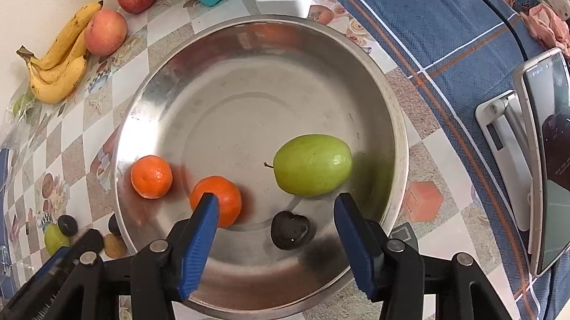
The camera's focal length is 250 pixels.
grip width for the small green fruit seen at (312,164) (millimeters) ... 48
